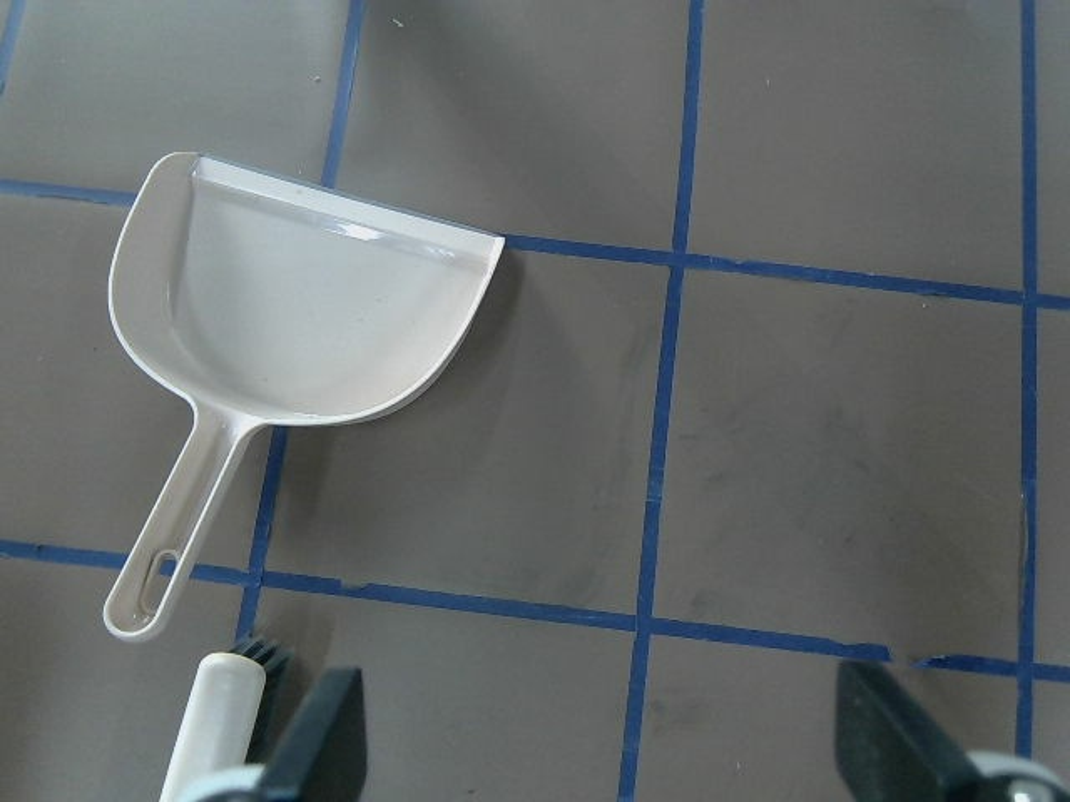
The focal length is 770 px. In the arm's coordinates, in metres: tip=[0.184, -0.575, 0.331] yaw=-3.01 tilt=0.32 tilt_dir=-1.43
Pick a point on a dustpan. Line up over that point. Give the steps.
Dustpan: at (311, 311)
Where the gripper would land: (562, 612)
Offset right in the image ~ -0.162 m
Offset up in the image ~ 0.194 m
Image right, in the arm's axes = (cos(yaw), sin(yaw)) = (cos(-3.01), sin(-3.01)) = (-0.991, -0.131)
Image up, in the arm's axes = (-sin(yaw), cos(yaw)) = (0.131, -0.991)
Move = offset right * image right + offset up * image up = -0.162 * (-0.991, -0.131) + 0.194 * (0.131, -0.991) = (0.186, -0.171) m
Goal = tip + move = (0.184, -0.575) + (0.186, -0.171) = (0.370, -0.746) m
Distance to move = sqrt(0.186**2 + (-0.171)**2) = 0.253 m
Lined up already (within 0.02 m)? 0.253 >= 0.02, so no
